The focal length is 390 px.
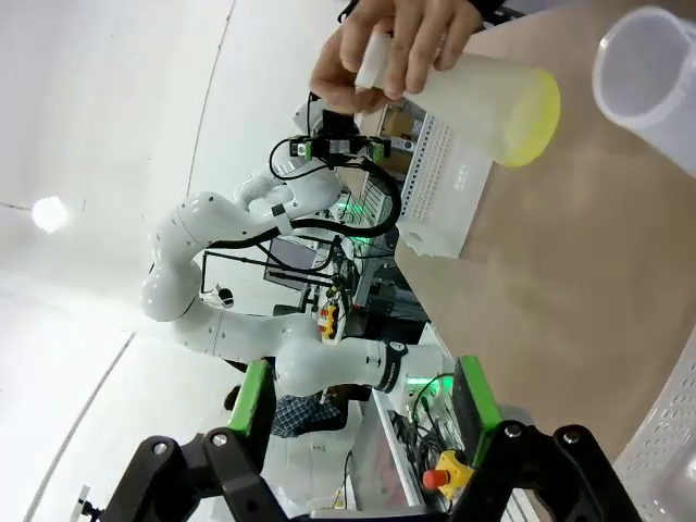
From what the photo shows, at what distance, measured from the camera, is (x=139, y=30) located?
3.335m

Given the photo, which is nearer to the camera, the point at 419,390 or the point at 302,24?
the point at 419,390

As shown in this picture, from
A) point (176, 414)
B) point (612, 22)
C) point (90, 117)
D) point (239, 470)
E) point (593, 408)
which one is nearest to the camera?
point (239, 470)

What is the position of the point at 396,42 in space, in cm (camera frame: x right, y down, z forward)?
(3.4, -16.7, 26.0)

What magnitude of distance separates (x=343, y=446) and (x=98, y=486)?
1747mm

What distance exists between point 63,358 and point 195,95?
2.958m

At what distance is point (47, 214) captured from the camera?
2910mm

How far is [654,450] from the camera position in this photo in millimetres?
193

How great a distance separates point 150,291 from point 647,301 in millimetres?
798

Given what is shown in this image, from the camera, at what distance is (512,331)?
480 millimetres

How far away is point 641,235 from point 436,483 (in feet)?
1.861

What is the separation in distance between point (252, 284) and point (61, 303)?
220.9cm

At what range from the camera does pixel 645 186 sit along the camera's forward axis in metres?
0.299

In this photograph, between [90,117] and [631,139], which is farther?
[90,117]

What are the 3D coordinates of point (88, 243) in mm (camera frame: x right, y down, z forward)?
(-3188, -280, 4034)

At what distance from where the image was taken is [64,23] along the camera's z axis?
304.2 centimetres

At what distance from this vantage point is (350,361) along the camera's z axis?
2.806 feet

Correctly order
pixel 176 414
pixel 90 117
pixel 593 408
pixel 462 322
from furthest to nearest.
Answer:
pixel 90 117
pixel 176 414
pixel 462 322
pixel 593 408

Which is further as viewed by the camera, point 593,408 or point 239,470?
point 593,408

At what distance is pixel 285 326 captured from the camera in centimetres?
88.7

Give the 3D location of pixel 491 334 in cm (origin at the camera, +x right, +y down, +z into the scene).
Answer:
(19.8, 9.7, 52.7)

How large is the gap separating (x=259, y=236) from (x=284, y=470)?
2.072 m

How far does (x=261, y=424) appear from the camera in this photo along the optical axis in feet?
0.413
